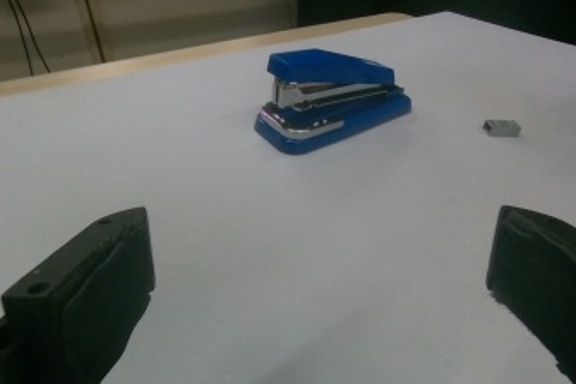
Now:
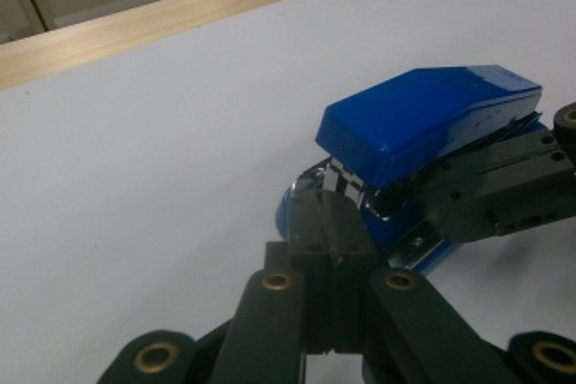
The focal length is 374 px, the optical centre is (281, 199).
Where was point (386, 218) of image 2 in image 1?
[300, 110]
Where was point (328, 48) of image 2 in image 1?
hidden
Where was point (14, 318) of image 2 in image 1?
[130, 147]
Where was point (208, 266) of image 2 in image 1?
[218, 138]
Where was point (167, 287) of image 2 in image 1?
[198, 143]
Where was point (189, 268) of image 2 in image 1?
[209, 138]
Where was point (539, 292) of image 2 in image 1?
[378, 156]
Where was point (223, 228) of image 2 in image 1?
[228, 127]
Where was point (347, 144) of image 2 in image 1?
[276, 68]
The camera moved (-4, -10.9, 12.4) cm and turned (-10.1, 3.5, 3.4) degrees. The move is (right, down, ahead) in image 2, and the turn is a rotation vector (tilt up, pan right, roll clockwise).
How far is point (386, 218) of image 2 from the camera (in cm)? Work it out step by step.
Match in image 1: (300, 110)
Lens distortion: small
With the camera's turn undone = (300, 110) rotated by (10.1, -3.5, -3.4) degrees = (270, 36)
Shift in y = 36 - 218 = -182 px
Pixels from centre = 36 - 199 = -163 px
Depth = (focal length * move down - pixels from centre * move ahead) / shift = (374 * (-10.9) - (-163) * 12.4) / (-182) = (-4076.6 - (-2021.2)) / (-182) = -2055.4 / (-182) = 11.3 cm
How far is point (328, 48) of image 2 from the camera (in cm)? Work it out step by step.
Match in image 1: hidden, so can't triangulate
Depth by eye ~ 23.4 cm
